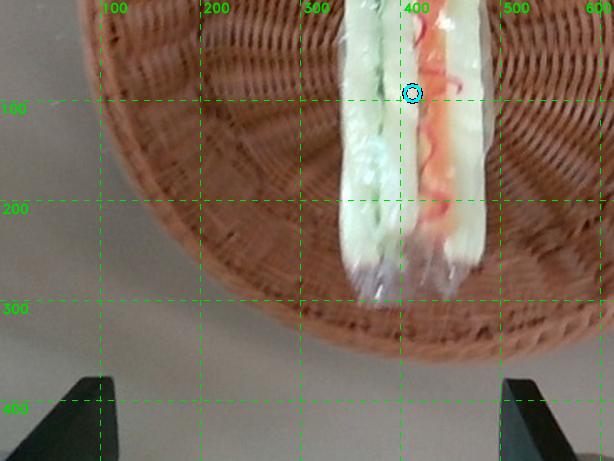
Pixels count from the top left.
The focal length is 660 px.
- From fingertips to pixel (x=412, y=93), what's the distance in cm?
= 10.7
